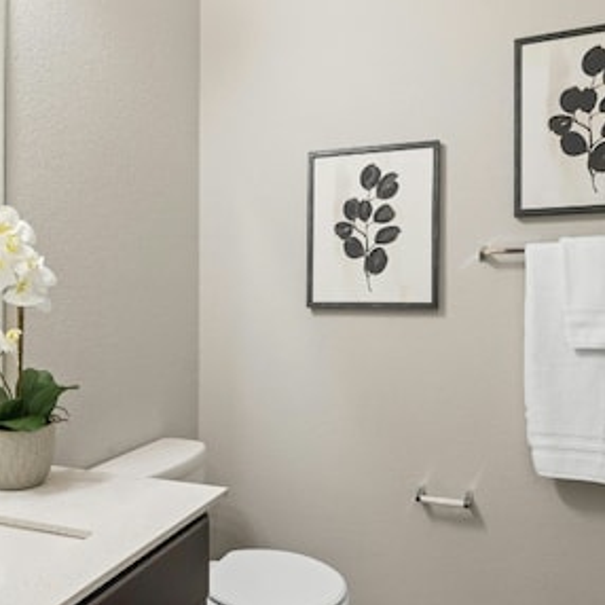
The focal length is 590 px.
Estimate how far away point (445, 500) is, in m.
1.894
